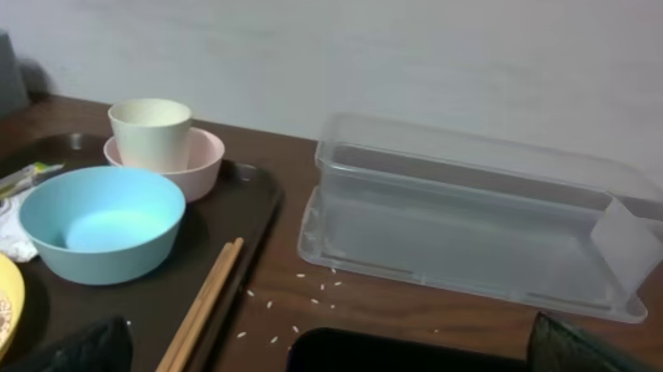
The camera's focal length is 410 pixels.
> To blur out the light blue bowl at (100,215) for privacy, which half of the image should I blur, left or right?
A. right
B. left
B.
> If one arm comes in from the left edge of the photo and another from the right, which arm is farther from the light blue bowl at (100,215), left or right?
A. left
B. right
B.
